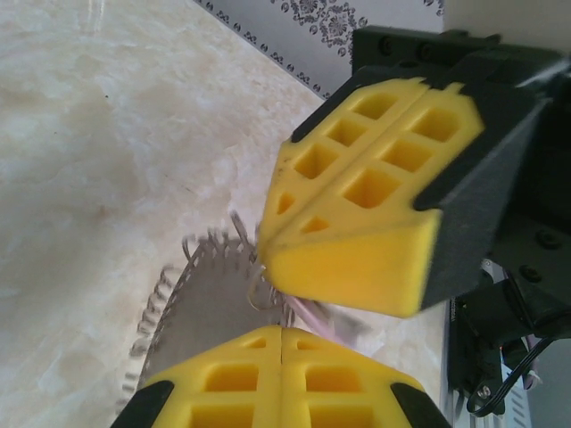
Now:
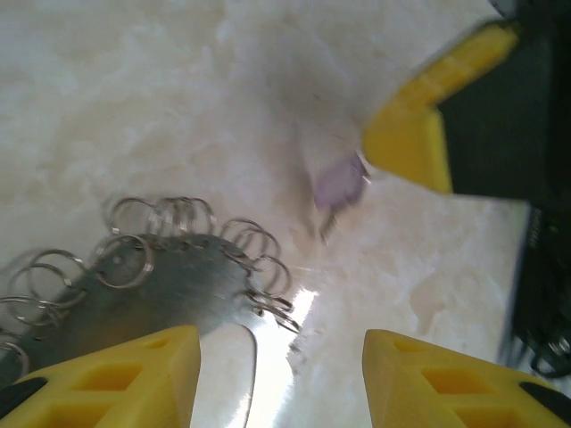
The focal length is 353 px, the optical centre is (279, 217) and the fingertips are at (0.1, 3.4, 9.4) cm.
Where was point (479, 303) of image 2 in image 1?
[421, 365]
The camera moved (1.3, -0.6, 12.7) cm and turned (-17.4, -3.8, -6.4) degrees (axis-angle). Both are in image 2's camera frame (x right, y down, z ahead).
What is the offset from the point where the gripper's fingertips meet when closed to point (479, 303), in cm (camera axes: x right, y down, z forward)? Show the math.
Same point in image 1: (421, 365)
Lens distortion: small
With the camera's turn undone = (421, 365) rotated by (17.4, 3.8, 6.4) degrees = (425, 267)
Disparity in x = 425 - 479 = -54 px
Pixels from centre = 425 - 279 = 146 px
Depth = (focal length * move right - pixels from centre * move ahead) / disparity = (353 * 1.3 - 146 * 12.7) / (-54) = (458.9 - 1854.2) / (-54) = -1395.3 / (-54) = 25.8 cm
Right of the camera ≈ 14.9 cm
Down from the camera ≈ 6.4 cm
From the fingertips = (right, down, depth) - fingertips = (14.9, 6.4, 25.8) - (0.1, 3.4, 9.4) = (14.8, 3.0, 16.4) cm
Between the fingers? no
